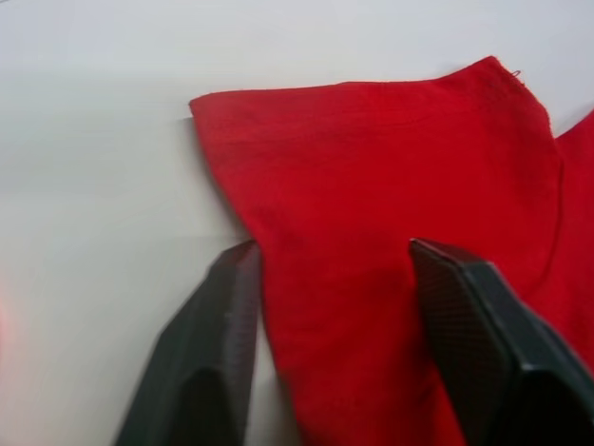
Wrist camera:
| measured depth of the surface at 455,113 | 5.1 in. |
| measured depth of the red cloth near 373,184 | 4.4 in. |
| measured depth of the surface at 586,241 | 4.5 in. |
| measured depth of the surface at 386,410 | 3.2 in. |
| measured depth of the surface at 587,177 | 5.0 in. |
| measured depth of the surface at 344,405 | 3.2 in. |
